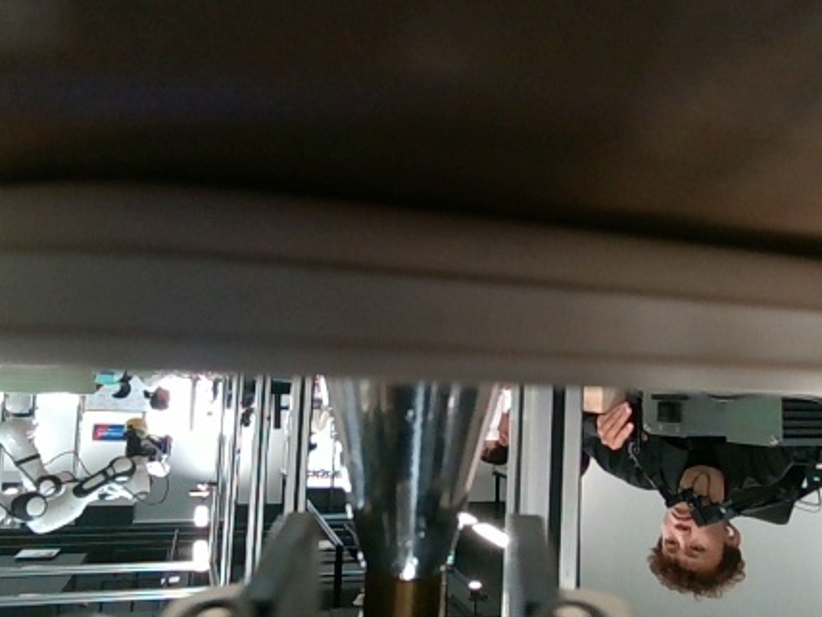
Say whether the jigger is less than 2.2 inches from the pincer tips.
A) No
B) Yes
A
